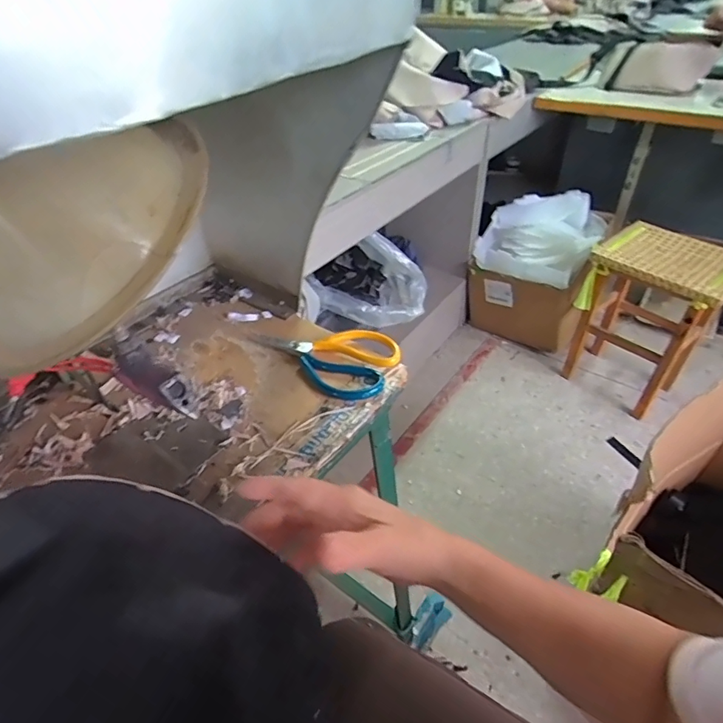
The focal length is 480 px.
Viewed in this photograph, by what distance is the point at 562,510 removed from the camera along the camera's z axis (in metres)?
1.281

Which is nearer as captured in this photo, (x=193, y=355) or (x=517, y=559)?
(x=193, y=355)

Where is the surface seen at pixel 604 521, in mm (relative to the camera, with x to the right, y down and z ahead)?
(641, 421, 1254)

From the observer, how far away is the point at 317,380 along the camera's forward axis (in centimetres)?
53.1

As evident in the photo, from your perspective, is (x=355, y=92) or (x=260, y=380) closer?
(x=355, y=92)

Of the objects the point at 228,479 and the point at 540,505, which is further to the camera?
the point at 540,505

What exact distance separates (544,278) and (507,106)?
1.775ft

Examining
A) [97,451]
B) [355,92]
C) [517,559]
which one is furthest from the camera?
[517,559]

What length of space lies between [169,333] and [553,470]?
3.828 ft

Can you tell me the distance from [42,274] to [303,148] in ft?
0.969

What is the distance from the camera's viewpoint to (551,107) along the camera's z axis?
1624 mm

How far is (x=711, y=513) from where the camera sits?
0.892m

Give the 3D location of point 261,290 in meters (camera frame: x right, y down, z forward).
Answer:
(-0.140, -0.100, 0.667)

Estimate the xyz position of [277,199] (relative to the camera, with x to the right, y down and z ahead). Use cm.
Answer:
(-9.8, -19.0, 55.8)

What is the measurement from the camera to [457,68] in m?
1.337

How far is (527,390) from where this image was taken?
65.18 inches

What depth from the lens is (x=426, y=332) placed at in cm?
187.0

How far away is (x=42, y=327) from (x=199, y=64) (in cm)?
18.2

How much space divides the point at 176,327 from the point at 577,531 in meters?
1.133

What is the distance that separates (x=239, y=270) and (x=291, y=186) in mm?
183

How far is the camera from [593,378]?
66.01 inches

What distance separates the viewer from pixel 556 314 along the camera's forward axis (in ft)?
5.496

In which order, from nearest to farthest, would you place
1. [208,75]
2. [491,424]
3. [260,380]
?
[208,75] < [260,380] < [491,424]
